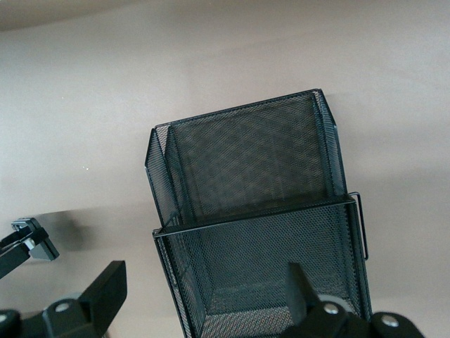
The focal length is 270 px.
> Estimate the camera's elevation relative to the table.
45.9 centimetres
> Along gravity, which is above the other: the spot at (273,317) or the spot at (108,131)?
the spot at (273,317)
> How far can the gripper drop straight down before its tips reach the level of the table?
31.2 centimetres
